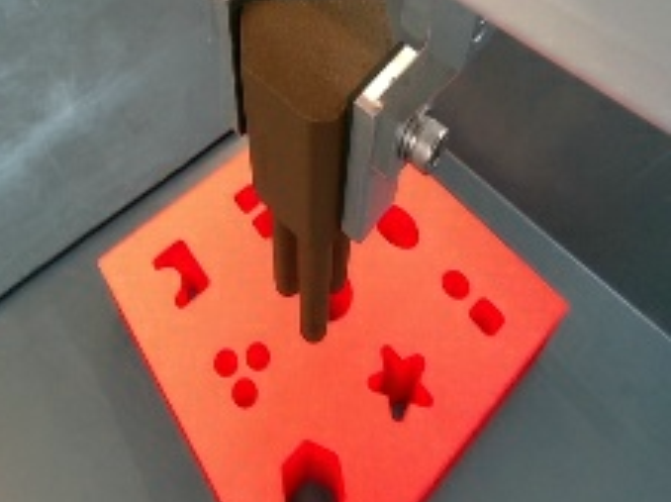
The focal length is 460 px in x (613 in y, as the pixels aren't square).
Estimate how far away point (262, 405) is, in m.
0.273
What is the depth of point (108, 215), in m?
0.405
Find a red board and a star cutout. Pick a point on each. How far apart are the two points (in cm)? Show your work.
Red board: pixel (316, 455), depth: about 27.0 cm
Star cutout: pixel (399, 378), depth: about 29.3 cm
Gap in the image plane: about 6.2 cm
Depth gap = 29.3 - 27.0 = 2.3 cm
Straight-line distance = sqrt(gap in the image plane^2 + depth gap^2) = sqrt(6.2^2 + 2.3^2) = 6.6 cm
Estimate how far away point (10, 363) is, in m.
0.348
